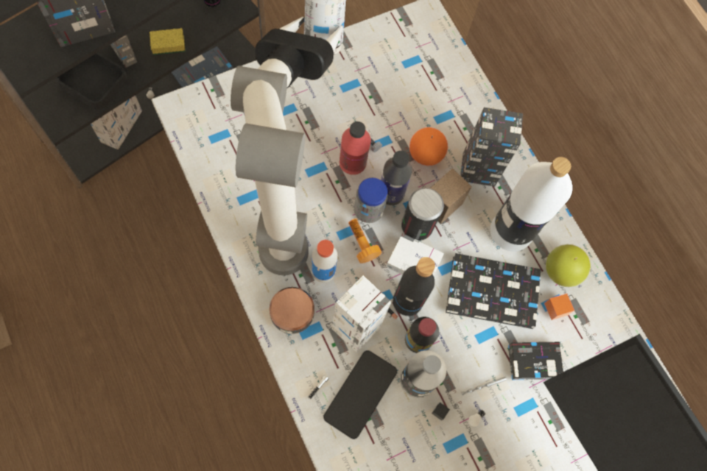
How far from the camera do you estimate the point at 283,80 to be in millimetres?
1179

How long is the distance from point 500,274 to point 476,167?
0.217 m

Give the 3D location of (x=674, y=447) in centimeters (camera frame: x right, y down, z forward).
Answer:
(41.6, 27.4, 94.2)

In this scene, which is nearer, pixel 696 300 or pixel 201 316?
pixel 696 300

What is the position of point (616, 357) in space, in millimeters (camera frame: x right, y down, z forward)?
(353, 164, 978)

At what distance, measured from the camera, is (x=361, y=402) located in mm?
1339

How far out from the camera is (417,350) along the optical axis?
1.362 m

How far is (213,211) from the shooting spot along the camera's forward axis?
57.40 inches

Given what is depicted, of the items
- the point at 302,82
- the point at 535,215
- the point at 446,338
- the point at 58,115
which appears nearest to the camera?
the point at 535,215

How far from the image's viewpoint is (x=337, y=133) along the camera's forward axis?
1535 millimetres

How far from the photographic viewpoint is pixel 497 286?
1.418 m

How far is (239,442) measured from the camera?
2.131 meters

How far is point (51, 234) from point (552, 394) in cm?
170.4

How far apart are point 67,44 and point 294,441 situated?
1273mm

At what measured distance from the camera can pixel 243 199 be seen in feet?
4.825

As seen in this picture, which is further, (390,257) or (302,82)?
(302,82)

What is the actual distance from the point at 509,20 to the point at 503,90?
0.702ft

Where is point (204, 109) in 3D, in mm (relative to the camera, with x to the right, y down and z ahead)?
(-315, -267, 1535)

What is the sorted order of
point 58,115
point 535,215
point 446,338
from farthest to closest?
point 58,115
point 446,338
point 535,215

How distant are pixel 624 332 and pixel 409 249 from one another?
0.450 m

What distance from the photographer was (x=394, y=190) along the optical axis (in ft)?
4.649

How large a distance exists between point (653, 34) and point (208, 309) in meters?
1.500

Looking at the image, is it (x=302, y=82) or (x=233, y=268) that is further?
(x=302, y=82)
